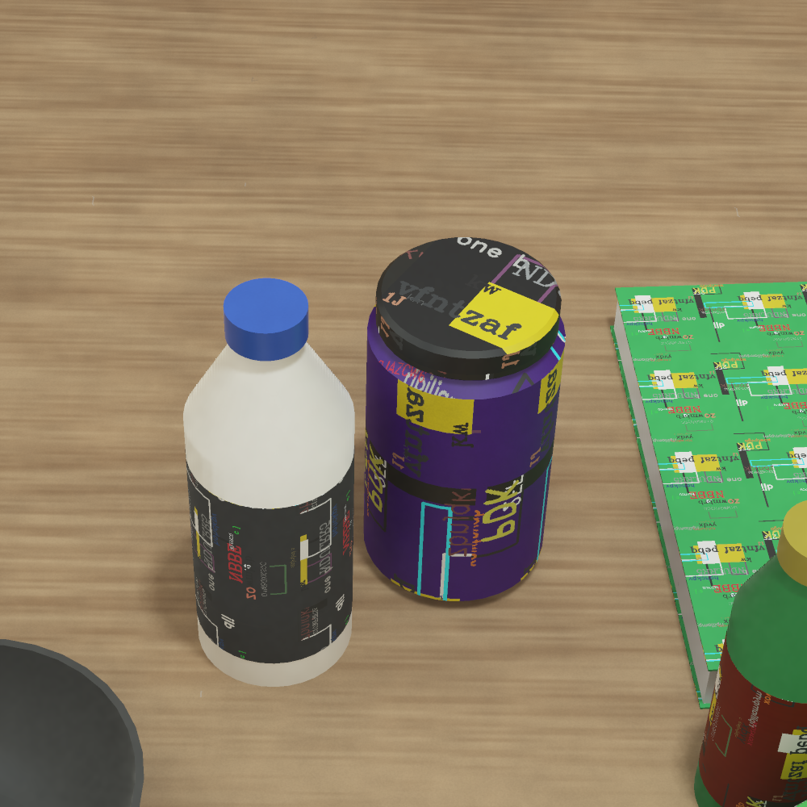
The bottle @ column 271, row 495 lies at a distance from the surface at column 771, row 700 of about 192 mm.
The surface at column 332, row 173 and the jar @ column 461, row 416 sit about 326 mm from each other.
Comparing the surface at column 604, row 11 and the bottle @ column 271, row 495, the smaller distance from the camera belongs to the bottle @ column 271, row 495.
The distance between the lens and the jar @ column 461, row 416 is 741 mm.
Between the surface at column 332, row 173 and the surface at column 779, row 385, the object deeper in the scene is the surface at column 332, row 173.
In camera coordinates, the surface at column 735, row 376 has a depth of 892 mm.
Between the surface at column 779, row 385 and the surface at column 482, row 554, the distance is 180 mm.
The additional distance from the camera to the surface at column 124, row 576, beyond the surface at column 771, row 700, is 148 mm.
